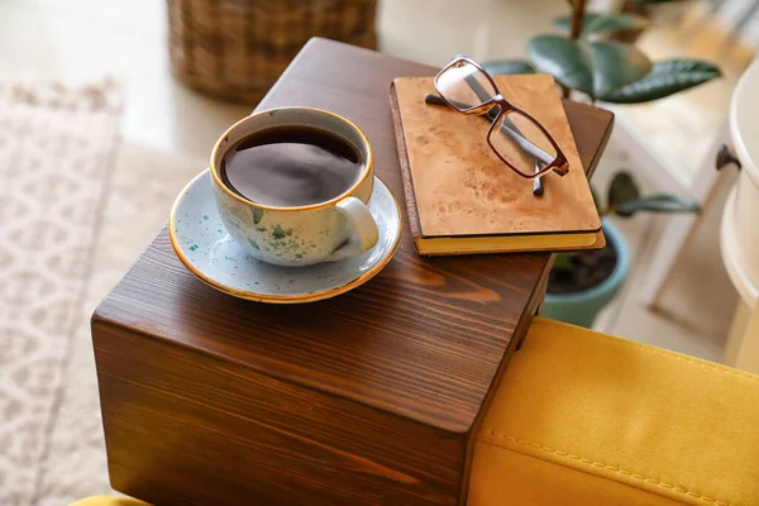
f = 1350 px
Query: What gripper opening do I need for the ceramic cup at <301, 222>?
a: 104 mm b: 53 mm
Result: a: 104 mm
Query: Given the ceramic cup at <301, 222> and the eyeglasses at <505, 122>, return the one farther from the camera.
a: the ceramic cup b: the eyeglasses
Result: b: the eyeglasses
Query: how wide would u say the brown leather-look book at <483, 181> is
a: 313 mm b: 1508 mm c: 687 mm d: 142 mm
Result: d: 142 mm
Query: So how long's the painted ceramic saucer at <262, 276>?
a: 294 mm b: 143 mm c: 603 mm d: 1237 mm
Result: b: 143 mm
